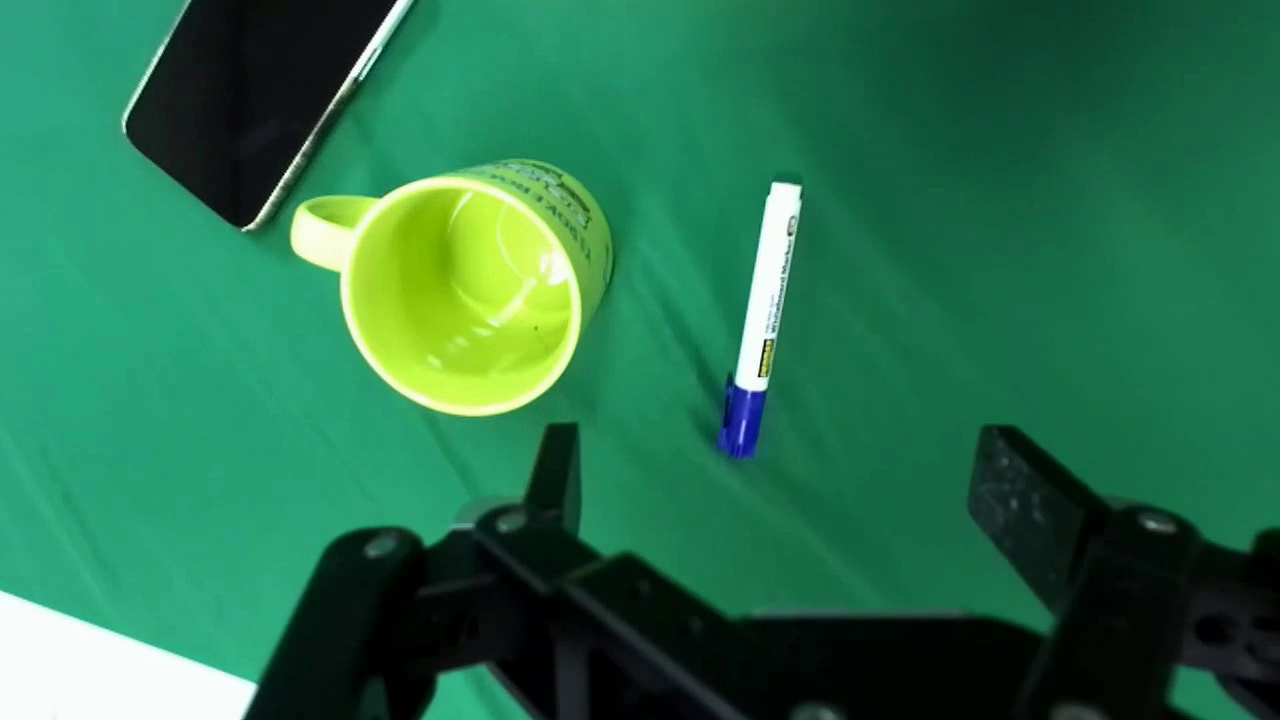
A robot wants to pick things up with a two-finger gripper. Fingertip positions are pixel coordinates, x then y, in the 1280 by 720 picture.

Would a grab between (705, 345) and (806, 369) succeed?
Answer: Yes

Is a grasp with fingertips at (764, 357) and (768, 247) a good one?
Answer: No

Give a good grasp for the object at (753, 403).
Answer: [[701, 311], [818, 342]]

